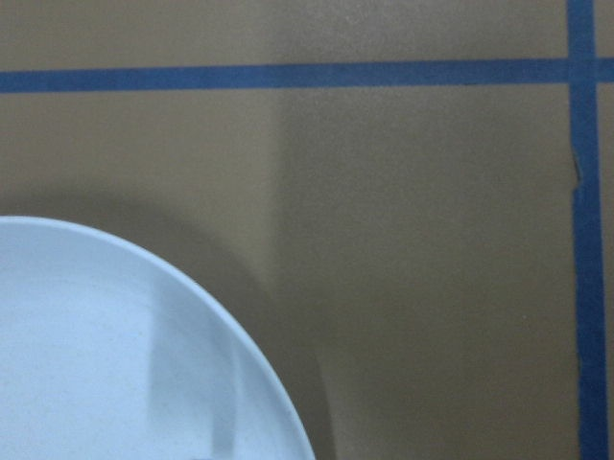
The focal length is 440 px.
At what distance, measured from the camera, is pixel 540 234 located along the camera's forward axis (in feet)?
0.533

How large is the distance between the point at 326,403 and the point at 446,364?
46mm

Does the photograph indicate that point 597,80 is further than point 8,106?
No

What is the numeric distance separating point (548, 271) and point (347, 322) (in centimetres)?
7.5

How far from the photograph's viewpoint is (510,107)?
0.168 meters

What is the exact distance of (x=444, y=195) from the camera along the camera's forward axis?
0.549 ft

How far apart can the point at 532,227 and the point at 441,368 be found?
6.2cm

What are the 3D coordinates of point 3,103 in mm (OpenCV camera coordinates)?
(-132, -54, 191)

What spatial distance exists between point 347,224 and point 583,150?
91mm

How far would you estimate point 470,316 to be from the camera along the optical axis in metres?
0.162

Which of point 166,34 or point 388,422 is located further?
point 166,34

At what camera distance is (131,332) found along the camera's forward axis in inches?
6.66

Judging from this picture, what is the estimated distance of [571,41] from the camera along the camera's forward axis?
16.8 cm

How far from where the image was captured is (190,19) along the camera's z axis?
0.185 meters

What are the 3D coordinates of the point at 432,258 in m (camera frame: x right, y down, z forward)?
(0.046, 0.011, 0.166)

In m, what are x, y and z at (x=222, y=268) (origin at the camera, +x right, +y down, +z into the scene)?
(-0.034, 0.016, 0.174)

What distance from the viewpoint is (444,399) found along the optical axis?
16.0cm

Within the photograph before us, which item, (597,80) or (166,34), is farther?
(166,34)

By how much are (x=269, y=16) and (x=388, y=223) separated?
0.098 metres

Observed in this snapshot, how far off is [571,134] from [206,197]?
14.1cm

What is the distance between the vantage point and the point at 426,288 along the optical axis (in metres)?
0.165
